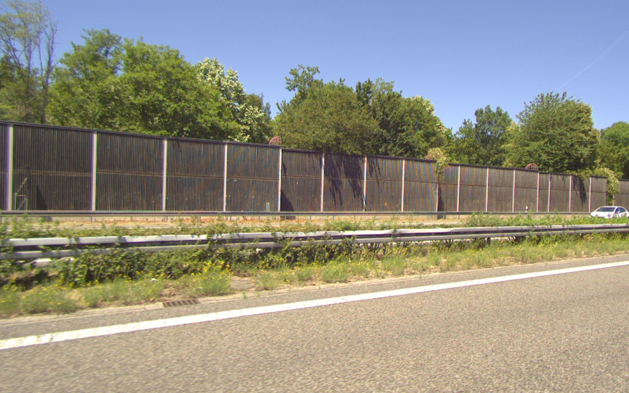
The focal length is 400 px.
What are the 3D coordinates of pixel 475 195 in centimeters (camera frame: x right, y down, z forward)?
(1718, -13, 4159)

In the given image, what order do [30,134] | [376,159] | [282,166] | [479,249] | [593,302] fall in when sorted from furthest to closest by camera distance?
1. [376,159]
2. [282,166]
3. [30,134]
4. [479,249]
5. [593,302]

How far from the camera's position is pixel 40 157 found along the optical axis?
2308 cm

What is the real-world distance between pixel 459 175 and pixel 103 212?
32456 millimetres

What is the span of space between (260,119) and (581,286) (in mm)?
42628

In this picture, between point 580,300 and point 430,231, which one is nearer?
point 580,300

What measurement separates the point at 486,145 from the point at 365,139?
150 feet

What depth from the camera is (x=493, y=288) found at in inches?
266

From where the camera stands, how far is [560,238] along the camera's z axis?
13238mm

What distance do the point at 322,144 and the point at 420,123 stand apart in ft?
127

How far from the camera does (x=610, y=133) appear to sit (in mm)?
59462

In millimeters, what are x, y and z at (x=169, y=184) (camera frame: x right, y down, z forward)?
(-9599, -723, 26466)

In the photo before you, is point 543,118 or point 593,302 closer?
point 593,302

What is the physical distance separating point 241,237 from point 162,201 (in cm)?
2046

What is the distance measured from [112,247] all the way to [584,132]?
196 feet

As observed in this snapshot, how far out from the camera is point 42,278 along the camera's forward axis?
255 inches

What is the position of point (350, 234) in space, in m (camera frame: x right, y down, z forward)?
(0.84, 0.83, 9.04)

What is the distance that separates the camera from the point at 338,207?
1305 inches

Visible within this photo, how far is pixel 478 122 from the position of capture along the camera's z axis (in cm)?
7291

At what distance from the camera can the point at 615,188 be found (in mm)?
56792

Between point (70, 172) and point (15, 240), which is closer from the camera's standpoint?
point (15, 240)

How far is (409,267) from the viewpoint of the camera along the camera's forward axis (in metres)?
8.31

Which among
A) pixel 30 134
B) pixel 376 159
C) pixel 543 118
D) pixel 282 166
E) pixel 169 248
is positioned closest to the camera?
pixel 169 248
